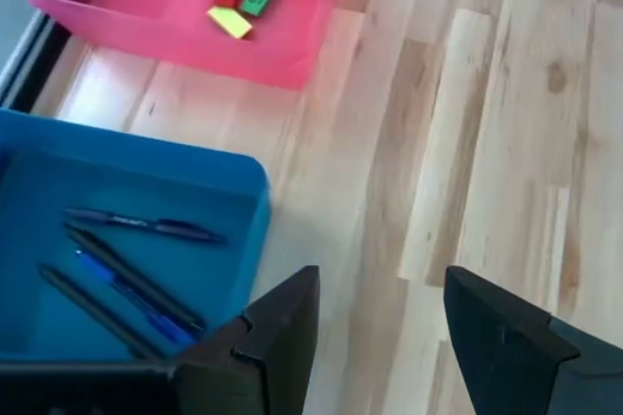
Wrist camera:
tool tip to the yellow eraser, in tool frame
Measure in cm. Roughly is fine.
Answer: 14 cm left, 11 cm up, 33 cm forward
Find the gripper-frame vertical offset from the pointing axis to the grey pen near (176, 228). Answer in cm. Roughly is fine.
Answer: 6 cm down
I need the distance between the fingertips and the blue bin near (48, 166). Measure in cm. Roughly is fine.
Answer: 37 cm
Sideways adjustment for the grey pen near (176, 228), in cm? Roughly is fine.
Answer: 16 cm left
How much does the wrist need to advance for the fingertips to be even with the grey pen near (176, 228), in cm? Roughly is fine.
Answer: 21 cm
